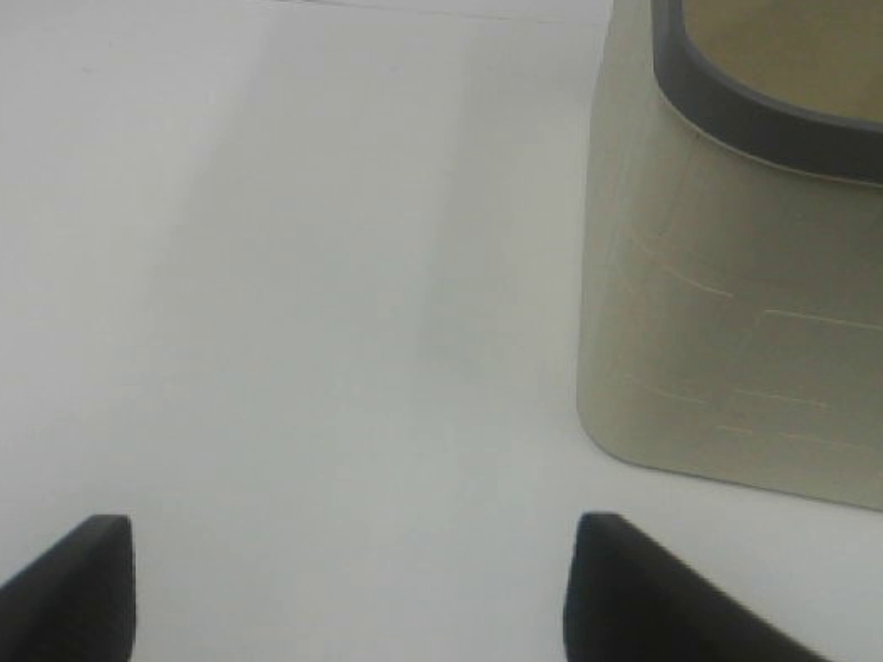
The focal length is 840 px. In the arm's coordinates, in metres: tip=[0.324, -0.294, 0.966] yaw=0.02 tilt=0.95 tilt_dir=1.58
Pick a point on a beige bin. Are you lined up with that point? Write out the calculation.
Beige bin: at (736, 300)
Going straight down, the gripper lands: below the image
Error right in the image ~ 0.147 m
Error up in the image ~ 0.146 m
Image right, in the arm's axes = (cos(yaw), sin(yaw)) = (cos(0.02), sin(0.02)) = (1.000, 0.020)
Image up, in the arm's axes = (-sin(yaw), cos(yaw)) = (-0.020, 1.000)
Move = error right * image right + error up * image up = 0.147 * (1.000, 0.020) + 0.146 * (-0.020, 1.000) = (0.144, 0.149) m
New position = tip + move = (0.324, -0.294) + (0.144, 0.149) = (0.468, -0.145) m
Length of the move = sqrt(0.144**2 + 0.149**2) = 0.207 m
Lined up (within 0.02 m)? 0.207 >= 0.02, so no
